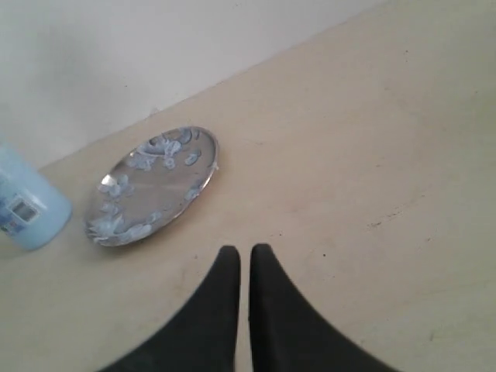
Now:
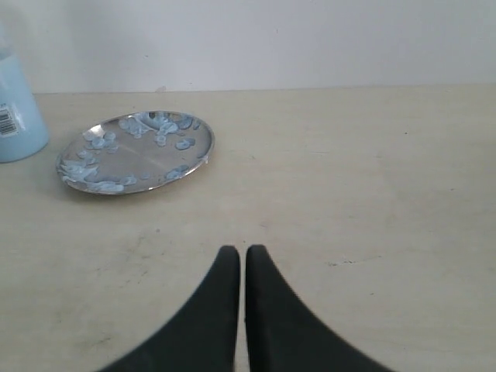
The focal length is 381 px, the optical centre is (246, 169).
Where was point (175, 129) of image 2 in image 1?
[179, 146]
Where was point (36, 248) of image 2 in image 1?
[95, 317]
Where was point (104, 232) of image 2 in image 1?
[149, 278]
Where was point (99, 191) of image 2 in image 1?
[130, 239]
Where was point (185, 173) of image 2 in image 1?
[201, 188]
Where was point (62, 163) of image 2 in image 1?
[89, 226]
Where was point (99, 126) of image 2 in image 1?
[108, 176]
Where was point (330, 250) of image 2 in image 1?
[368, 210]
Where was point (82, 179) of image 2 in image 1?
[112, 233]
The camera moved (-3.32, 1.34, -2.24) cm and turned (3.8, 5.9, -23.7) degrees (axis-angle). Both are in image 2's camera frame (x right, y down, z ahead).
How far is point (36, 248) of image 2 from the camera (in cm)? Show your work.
Match in image 1: (95, 317)
Lens distortion: small
Without the rotation = (95, 317) rotated by (-3.8, -5.9, 23.7) degrees = (-13, 267)
Parallax in x = -13 - 36 = -49 px
Pixels from centre = -13 - 246 = -259 px
Depth = (focal length × move right - pixels from centre × move ahead) / parallax = (381 × (-3.32) - (-259) × (-2.24)) / (-49) = (-1264.92 - 580.16) / (-49) = -1845.08 / (-49) = 37.7 cm
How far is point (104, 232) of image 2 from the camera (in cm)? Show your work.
Match in image 1: (149, 278)
Lens distortion: small
Without the rotation = (149, 278) rotated by (-3.8, -5.9, 23.7) degrees = (61, 250)
Parallax in x = 61 - 104 = -43 px
Pixels from centre = 61 - 246 = -185 px
Depth = (focal length × move right - pixels from centre × move ahead) / parallax = (381 × (-3.32) - (-185) × (-2.24)) / (-43) = (-1264.92 - 414.4) / (-43) = -1679.32 / (-43) = 39.1 cm
